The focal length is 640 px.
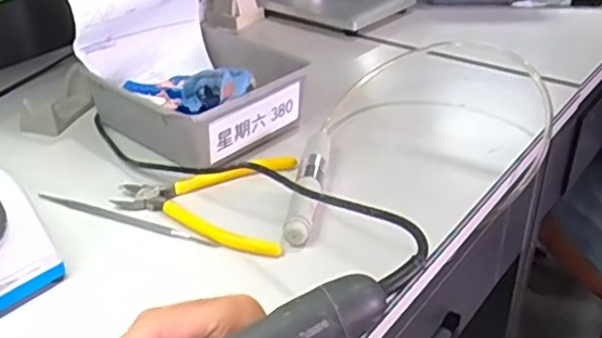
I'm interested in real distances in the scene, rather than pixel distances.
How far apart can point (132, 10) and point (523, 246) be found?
549mm

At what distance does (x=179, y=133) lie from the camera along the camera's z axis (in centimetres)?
53.9

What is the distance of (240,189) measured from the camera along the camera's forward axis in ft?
1.756

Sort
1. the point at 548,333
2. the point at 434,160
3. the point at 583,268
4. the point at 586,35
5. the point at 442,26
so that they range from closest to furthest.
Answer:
the point at 434,160 → the point at 586,35 → the point at 442,26 → the point at 583,268 → the point at 548,333

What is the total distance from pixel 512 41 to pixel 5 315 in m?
0.766

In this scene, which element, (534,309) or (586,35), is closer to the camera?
(586,35)

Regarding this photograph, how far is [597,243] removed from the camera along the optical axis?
113.8 cm

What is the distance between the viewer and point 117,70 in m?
0.654

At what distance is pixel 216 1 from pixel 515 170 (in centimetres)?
50.9

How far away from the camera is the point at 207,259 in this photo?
1.497 feet

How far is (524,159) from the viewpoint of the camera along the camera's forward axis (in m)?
0.582

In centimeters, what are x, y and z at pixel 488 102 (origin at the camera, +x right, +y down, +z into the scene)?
(22.5, -8.0, 77.3)

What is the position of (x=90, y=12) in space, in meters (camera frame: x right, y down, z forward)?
(-0.188, -0.140, 0.575)

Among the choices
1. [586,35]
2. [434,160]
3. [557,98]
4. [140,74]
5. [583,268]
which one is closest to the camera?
[434,160]

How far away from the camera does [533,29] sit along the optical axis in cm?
91.9

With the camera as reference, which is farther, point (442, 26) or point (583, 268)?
point (583, 268)

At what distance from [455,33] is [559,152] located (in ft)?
0.828

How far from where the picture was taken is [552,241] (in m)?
1.248

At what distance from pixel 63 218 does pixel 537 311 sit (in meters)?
1.459

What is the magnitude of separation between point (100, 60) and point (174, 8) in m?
0.093

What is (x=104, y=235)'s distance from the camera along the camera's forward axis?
0.483 metres

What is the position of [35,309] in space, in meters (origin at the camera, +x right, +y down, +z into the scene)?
(-0.176, 0.093, 0.426)
